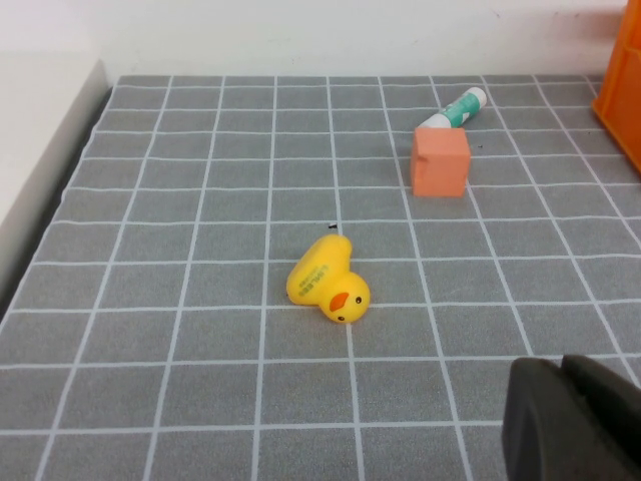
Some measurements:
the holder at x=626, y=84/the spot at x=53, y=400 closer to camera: The spot at x=53, y=400.
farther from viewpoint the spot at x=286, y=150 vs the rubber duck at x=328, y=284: The spot at x=286, y=150.
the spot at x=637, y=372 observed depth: 328 mm.
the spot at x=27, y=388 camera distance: 313 mm.
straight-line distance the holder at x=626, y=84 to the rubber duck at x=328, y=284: 318 mm.
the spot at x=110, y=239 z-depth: 402 mm.
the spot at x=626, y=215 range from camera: 431 mm.
